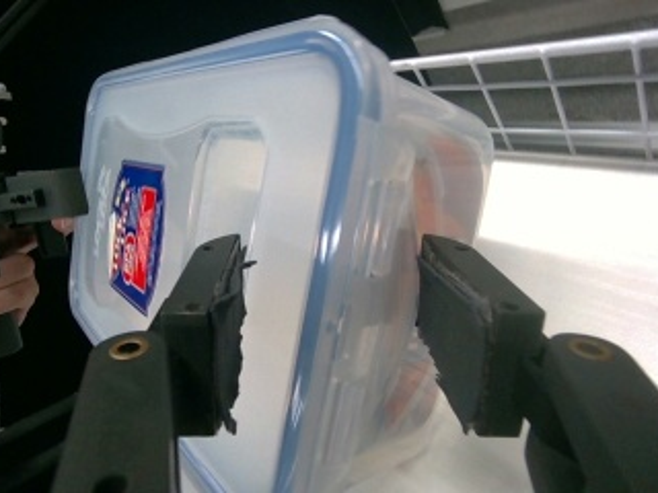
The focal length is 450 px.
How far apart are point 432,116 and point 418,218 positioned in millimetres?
29

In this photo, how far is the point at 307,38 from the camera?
0.321 feet

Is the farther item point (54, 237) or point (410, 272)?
point (54, 237)

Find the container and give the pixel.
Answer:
(270, 134)

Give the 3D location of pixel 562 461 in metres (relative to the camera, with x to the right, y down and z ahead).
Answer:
(0.032, 0.029, 0.064)

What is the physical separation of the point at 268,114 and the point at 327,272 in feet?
0.160

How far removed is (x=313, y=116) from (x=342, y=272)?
3.5 centimetres

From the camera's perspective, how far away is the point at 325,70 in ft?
0.309

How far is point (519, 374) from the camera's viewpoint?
0.075m

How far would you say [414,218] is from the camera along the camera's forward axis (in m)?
0.110

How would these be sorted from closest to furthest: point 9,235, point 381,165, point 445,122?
point 381,165, point 445,122, point 9,235

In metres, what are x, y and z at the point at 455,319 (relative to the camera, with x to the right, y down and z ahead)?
(0.023, 0.014, 0.086)

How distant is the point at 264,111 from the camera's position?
0.115 metres

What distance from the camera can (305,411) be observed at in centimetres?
9.0

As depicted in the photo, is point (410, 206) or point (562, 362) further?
point (410, 206)

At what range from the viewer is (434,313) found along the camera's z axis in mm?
95

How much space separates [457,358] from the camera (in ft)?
0.277
